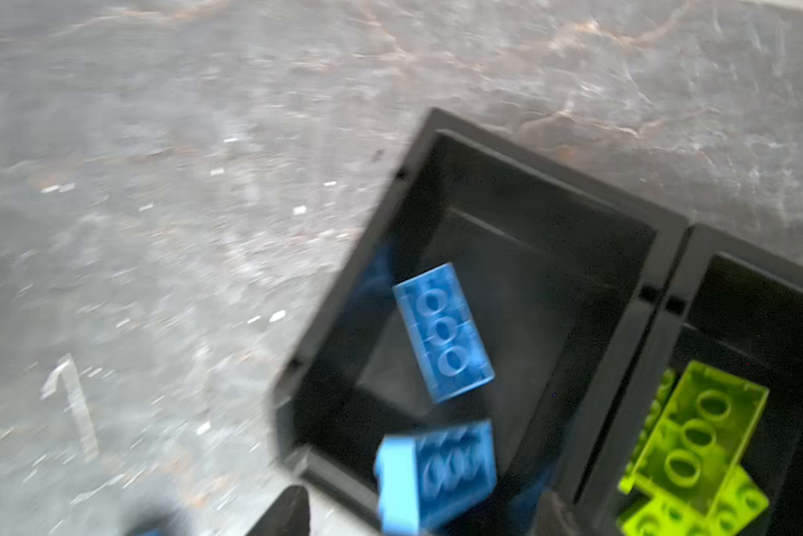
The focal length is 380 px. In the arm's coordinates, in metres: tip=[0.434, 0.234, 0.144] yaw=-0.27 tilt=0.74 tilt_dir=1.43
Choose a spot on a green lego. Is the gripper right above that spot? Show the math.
Green lego: at (698, 439)
Going straight down, the gripper lands at: (441, 457)
Error right in the image ≈ 0.120 m
Error up in the image ≈ 0.005 m
Image right, in the arm's axes = (cos(yaw), sin(yaw)) = (cos(-0.27), sin(-0.27)) = (0.964, -0.267)
Image up, in the arm's axes = (-sin(yaw), cos(yaw)) = (0.267, 0.964)
Move = error right × image right + error up × image up = 0.120 × (0.964, -0.267) + 0.005 × (0.267, 0.964) = (0.117, -0.027) m
Goal = tip + move = (0.434, 0.234) + (0.117, -0.027) = (0.551, 0.207) m
Length of the move = √(0.117² + (-0.027)²) = 0.120 m
Lined up (within 0.02 m)? 0.120 ≥ 0.02, so no
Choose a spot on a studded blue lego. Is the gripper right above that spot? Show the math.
Studded blue lego: at (445, 340)
Going straight down, the gripper lands at: (441, 457)
Error right in the image ≈ 0.001 m
Error up in the image ≈ 0.051 m
Image right, in the arm's axes = (cos(yaw), sin(yaw)) = (cos(-0.27), sin(-0.27)) = (0.964, -0.267)
Image up, in the arm's axes = (-sin(yaw), cos(yaw)) = (0.267, 0.964)
Move = error right × image right + error up × image up = 0.001 × (0.964, -0.267) + 0.051 × (0.267, 0.964) = (0.015, 0.049) m
Goal = tip + move = (0.434, 0.234) + (0.015, 0.049) = (0.449, 0.283) m
Length of the move = √(0.015² + 0.049²) = 0.051 m
Lined up (within 0.02 m)? 0.051 ≥ 0.02, so no
